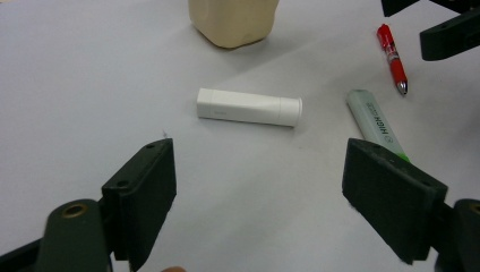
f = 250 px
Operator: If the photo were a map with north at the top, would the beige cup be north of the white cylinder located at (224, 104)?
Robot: yes
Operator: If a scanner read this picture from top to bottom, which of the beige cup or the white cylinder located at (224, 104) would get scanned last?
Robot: the white cylinder
